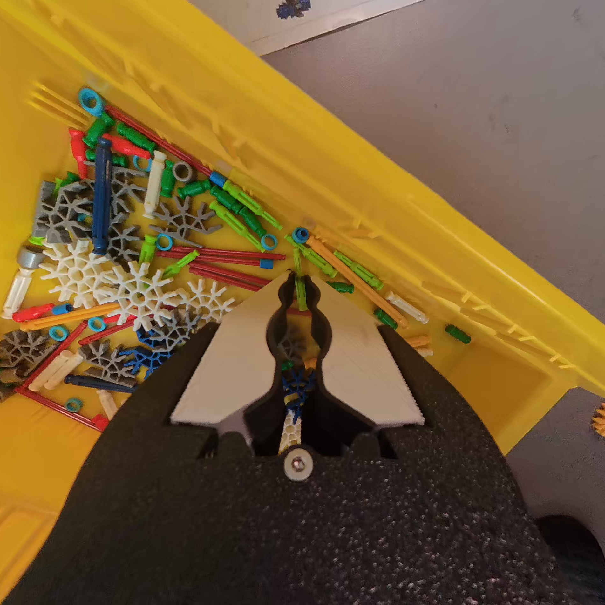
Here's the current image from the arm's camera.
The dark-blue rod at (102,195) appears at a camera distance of 12 centimetres.
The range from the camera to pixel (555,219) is 16 centimetres.
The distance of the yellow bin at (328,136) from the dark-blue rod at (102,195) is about 13 centimetres.
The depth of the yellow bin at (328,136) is 5 centimetres.
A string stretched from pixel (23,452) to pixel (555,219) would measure 34 centimetres.
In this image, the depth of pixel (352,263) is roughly 15 centimetres.
